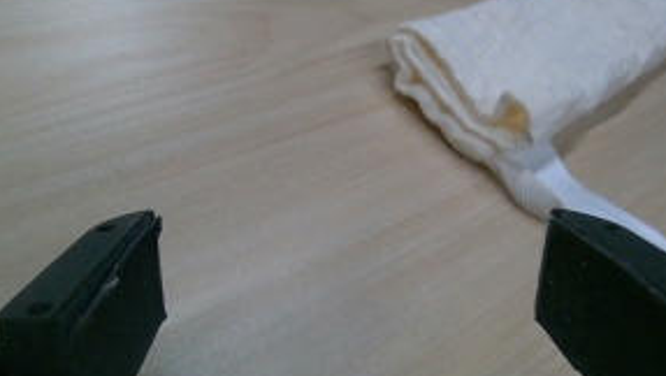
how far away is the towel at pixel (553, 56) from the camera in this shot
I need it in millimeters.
225
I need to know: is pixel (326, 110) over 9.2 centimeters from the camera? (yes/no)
Yes
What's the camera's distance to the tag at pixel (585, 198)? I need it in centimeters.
20.4
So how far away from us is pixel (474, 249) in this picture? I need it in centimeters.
17.1
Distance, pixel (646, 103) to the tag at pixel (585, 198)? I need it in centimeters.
10.7
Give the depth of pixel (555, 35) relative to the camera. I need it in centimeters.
23.8
